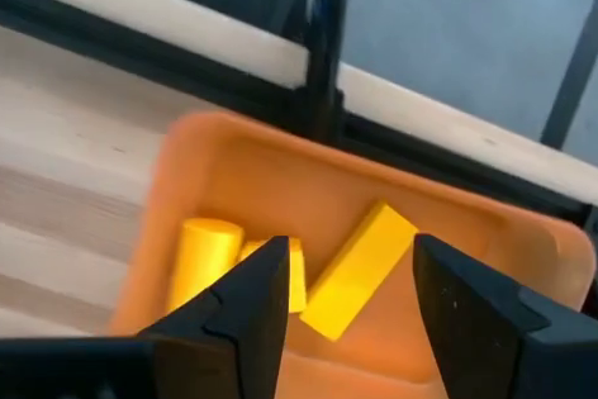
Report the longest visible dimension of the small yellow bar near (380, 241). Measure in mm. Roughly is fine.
78 mm.

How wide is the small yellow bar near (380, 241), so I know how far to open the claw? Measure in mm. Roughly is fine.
28 mm.

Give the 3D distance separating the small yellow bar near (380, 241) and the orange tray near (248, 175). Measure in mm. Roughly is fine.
80 mm.

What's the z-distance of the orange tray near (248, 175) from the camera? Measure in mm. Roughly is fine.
224 mm.

